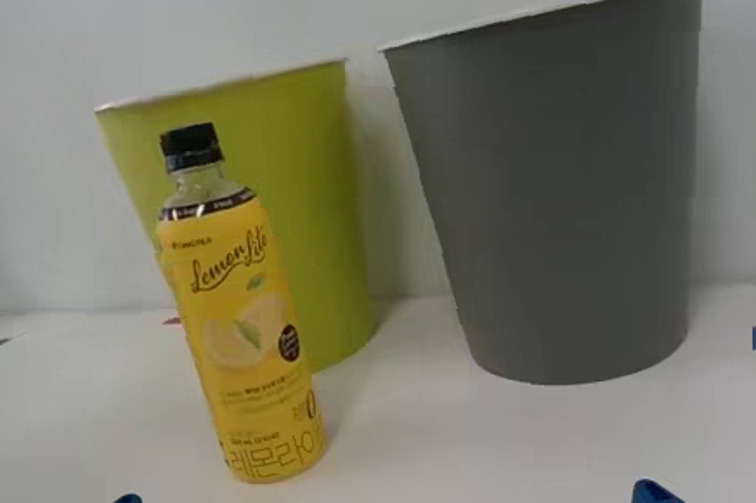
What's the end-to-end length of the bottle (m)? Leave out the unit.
0.205

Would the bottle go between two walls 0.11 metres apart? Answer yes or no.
yes

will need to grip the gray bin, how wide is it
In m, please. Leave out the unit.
0.167

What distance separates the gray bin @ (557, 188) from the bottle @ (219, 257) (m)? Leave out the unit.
0.196

